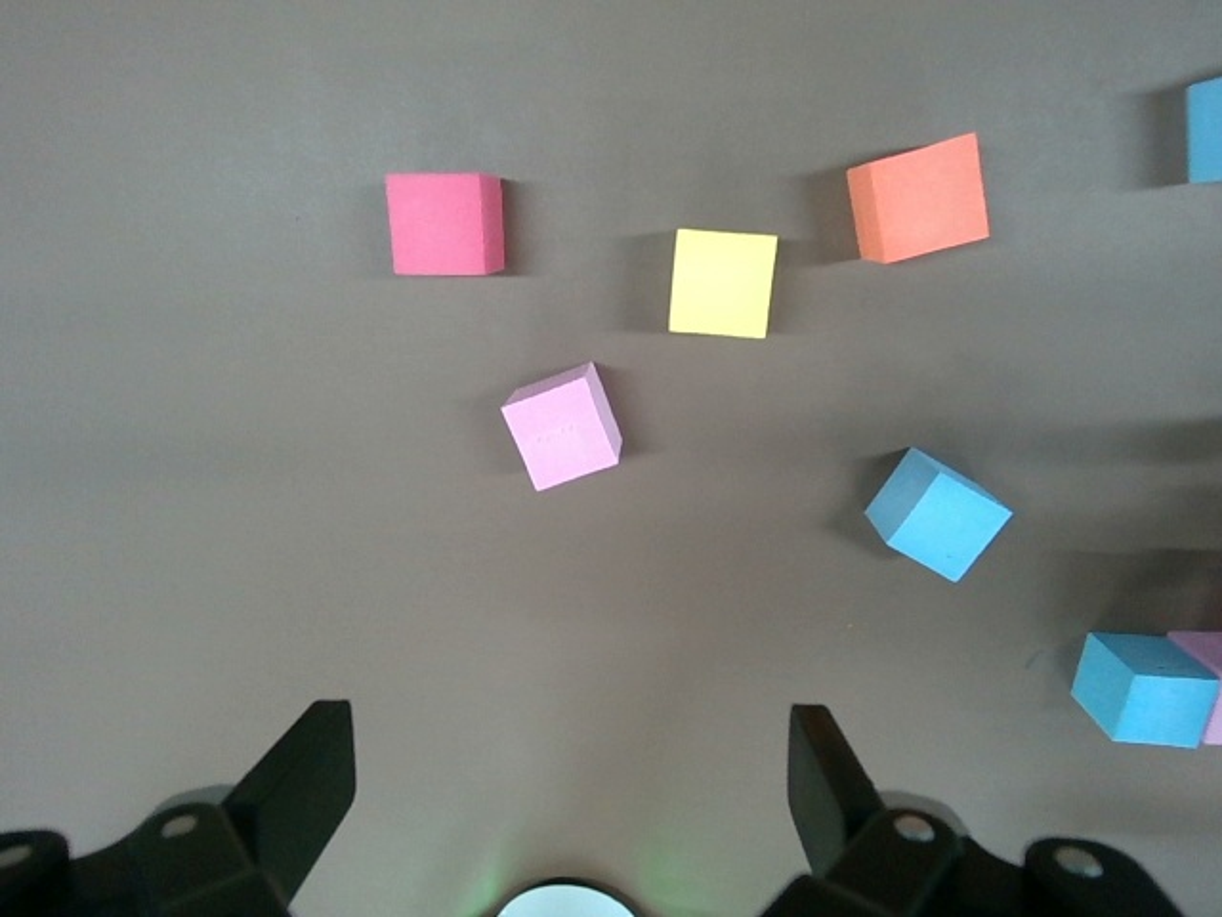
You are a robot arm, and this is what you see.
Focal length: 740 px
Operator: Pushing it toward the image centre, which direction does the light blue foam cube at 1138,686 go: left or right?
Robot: left
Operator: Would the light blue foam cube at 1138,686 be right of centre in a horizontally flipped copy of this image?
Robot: no
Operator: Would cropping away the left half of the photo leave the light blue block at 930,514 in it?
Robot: yes
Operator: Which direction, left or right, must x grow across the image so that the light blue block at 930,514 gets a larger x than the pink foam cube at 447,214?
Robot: right
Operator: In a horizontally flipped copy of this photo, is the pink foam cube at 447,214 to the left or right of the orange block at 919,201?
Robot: right
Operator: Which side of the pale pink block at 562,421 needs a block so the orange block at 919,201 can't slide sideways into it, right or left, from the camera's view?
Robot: right
